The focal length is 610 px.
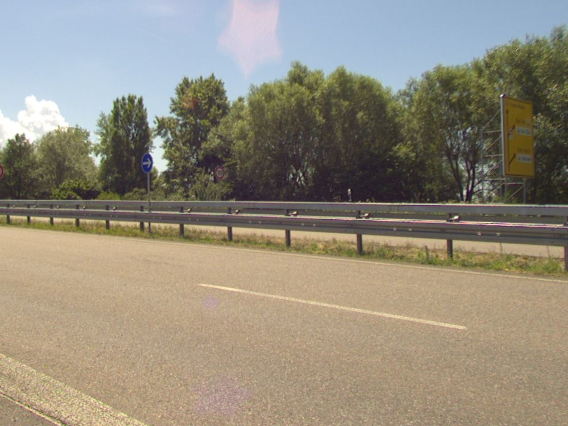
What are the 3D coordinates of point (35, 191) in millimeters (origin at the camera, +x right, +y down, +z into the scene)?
(-29788, -2373, 69631)

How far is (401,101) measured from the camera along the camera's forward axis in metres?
38.2

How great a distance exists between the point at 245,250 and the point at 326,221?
74.0 inches

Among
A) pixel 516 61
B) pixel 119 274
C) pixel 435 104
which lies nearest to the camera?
pixel 119 274

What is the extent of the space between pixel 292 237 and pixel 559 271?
7.58 metres

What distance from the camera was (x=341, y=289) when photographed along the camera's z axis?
840cm

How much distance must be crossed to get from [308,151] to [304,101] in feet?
16.0

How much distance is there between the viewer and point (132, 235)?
17758mm

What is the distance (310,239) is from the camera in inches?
610

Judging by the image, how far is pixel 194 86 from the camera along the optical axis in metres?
54.2

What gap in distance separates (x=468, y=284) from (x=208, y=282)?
11.7ft

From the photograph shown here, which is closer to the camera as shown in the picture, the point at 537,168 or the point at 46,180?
the point at 537,168

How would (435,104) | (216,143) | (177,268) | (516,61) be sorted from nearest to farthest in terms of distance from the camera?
(177,268) → (516,61) → (435,104) → (216,143)

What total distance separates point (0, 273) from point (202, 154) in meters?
36.8

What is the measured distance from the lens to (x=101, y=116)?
2401 inches

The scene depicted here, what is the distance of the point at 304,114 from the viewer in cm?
3750

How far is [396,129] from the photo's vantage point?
41790 millimetres

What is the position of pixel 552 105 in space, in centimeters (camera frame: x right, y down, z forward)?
(1155, -456, 2851)

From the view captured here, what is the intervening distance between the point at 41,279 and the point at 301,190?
29.1 m

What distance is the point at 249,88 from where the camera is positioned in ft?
127

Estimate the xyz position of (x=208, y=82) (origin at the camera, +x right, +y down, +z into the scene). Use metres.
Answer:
(-6.40, -10.70, 50.50)

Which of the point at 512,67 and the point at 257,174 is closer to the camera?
the point at 512,67

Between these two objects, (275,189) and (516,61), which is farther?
(275,189)
